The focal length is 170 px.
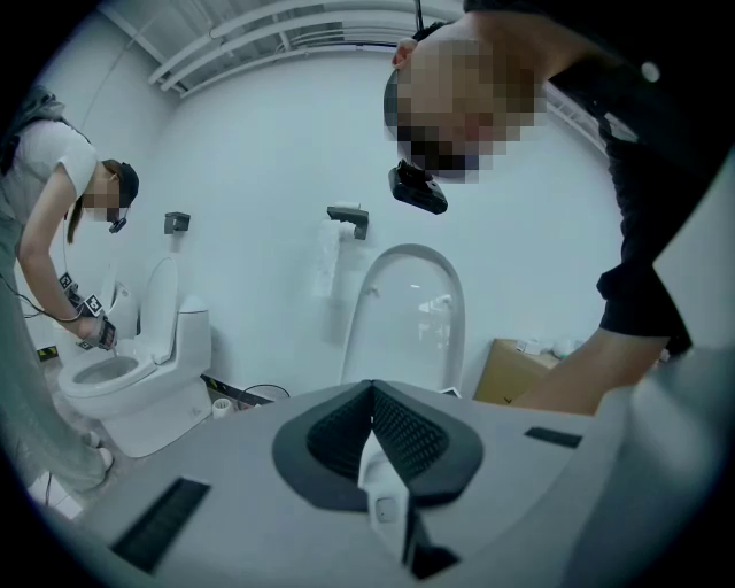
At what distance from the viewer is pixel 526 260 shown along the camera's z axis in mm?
709

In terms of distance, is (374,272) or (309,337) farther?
(309,337)

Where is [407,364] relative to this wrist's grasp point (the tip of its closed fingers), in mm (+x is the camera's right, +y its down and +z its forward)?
(115, 175, 425)

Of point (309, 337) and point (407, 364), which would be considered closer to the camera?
point (407, 364)

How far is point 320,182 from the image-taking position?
27.84 inches

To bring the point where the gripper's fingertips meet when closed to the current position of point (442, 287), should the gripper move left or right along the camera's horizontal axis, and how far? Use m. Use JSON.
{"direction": "right", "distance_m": 0.238}

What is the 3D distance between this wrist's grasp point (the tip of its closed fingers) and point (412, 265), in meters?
0.487

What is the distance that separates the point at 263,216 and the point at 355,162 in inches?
20.16

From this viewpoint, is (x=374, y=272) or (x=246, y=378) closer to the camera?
(x=374, y=272)

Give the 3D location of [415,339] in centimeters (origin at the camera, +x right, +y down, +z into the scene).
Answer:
(14.8, 14.4, 54.0)

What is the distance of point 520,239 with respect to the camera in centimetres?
70.2

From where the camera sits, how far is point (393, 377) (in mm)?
530

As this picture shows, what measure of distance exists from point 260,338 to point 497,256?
1.240m

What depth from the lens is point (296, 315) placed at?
2.489 ft

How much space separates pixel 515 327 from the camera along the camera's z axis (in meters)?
0.740

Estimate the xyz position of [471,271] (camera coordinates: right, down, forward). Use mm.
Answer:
(470, -107, 725)

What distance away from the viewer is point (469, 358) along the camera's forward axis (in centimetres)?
75.9

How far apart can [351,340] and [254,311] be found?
0.575 metres

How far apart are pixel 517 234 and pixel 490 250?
0.669ft

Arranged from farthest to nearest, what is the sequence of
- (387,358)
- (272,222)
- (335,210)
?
(272,222), (335,210), (387,358)

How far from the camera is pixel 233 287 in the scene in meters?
0.761

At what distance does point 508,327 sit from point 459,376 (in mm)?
499

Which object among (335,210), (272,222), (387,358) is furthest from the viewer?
(272,222)

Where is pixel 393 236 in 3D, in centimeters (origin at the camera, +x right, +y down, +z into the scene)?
(10.4, -25.6, 72.3)

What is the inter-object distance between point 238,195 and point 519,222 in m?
1.491

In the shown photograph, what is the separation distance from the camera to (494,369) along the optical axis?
0.699m

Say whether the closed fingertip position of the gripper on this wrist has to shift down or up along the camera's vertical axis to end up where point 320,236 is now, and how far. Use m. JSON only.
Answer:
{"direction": "up", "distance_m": 0.280}
